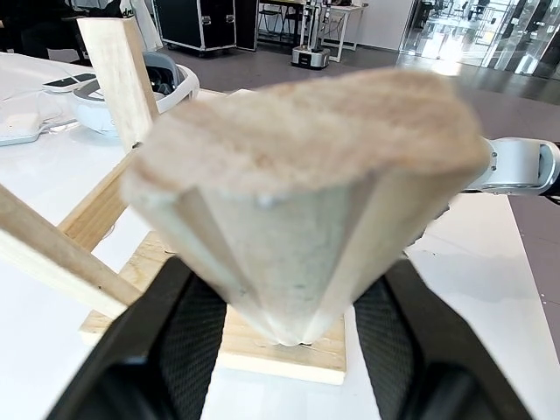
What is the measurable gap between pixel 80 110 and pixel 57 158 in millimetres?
104

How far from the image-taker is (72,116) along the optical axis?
0.596 meters

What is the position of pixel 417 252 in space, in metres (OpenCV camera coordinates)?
(0.181, 0.032, 0.365)

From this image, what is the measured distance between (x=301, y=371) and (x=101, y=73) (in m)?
0.300

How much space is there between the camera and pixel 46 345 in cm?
24.6

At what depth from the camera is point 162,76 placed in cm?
65.0

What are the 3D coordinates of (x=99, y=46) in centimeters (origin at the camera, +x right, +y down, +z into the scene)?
(-14.4, -14.1, 20.4)

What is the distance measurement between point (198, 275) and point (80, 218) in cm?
17.2

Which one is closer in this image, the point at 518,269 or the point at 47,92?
the point at 518,269

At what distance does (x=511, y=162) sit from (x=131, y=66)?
1.193 ft

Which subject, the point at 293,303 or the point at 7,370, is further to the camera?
the point at 7,370

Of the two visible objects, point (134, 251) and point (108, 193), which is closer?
point (108, 193)

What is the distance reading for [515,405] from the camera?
0.044 m

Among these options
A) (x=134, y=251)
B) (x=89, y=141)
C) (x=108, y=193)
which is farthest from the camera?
(x=89, y=141)

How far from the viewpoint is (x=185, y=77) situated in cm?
63.8

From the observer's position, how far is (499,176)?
0.913ft

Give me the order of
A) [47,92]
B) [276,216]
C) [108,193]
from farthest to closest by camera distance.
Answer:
[47,92], [108,193], [276,216]

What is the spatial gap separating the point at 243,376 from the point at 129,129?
246 millimetres

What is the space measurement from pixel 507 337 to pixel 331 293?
327 mm

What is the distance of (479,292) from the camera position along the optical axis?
1.060ft

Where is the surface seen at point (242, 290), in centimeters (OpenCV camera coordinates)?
(-1.1, 1.6, 6.9)

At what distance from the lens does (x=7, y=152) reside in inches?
19.20

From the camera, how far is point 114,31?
19.7cm
